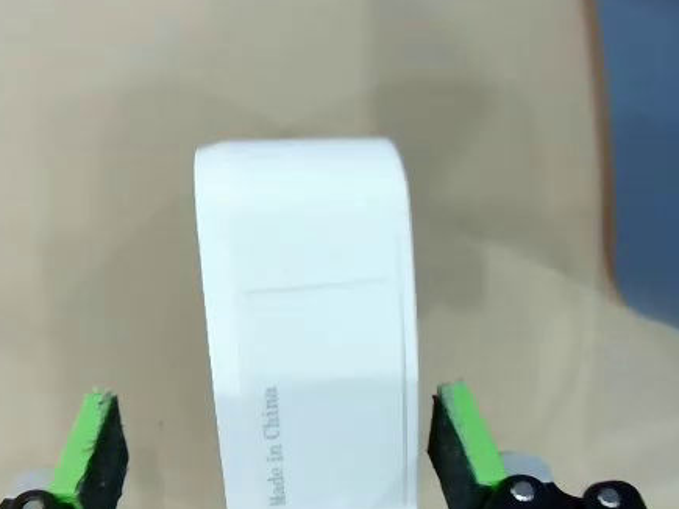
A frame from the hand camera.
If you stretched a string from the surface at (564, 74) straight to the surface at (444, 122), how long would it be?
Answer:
2.2 inches
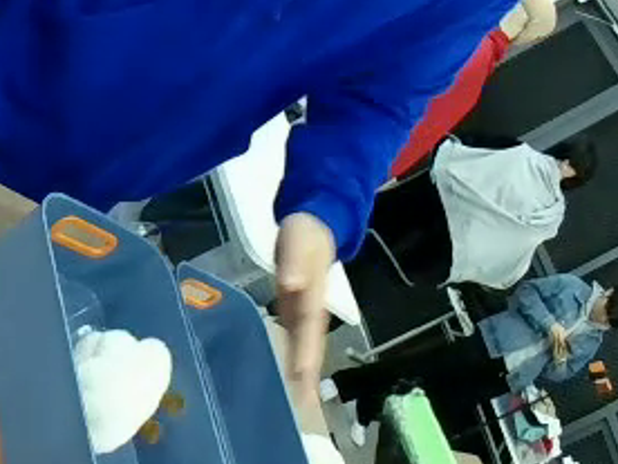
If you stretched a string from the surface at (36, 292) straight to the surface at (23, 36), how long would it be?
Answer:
10.8 inches
